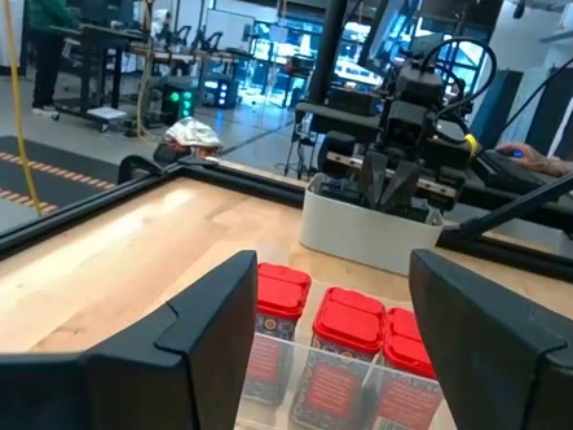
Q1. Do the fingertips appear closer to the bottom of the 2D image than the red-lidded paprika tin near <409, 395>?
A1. no

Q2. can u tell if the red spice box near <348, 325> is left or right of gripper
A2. right

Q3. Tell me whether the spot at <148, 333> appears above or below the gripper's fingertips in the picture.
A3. below

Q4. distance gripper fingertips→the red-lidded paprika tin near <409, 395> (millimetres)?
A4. 198 millimetres

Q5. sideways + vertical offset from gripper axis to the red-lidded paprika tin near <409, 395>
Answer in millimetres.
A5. 65 millimetres right; 151 millimetres down

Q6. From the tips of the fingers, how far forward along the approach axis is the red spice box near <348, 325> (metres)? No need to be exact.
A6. 0.14 metres

